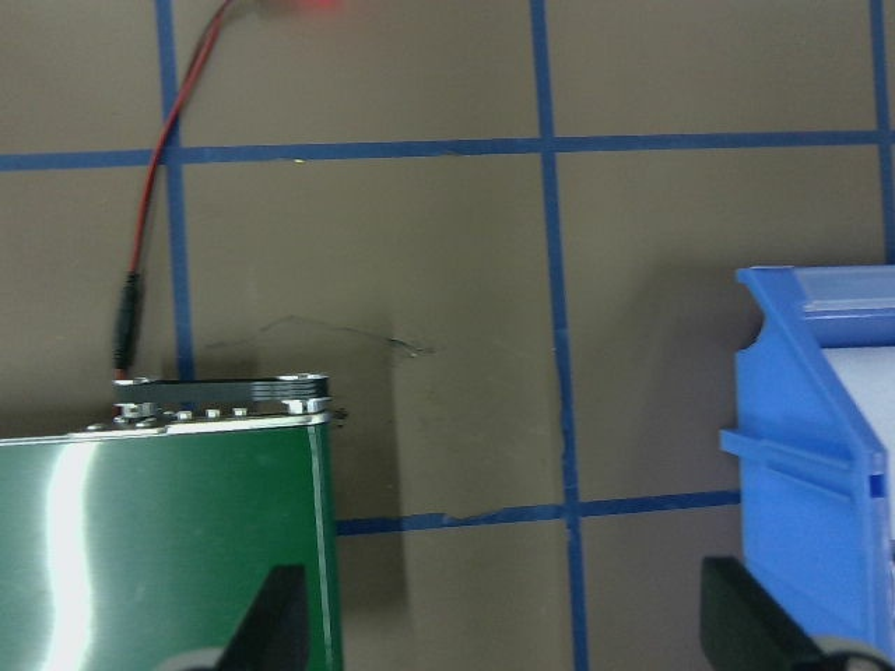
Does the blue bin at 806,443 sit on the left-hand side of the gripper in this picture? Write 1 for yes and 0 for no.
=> 0
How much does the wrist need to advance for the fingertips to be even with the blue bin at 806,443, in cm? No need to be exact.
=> ~19 cm
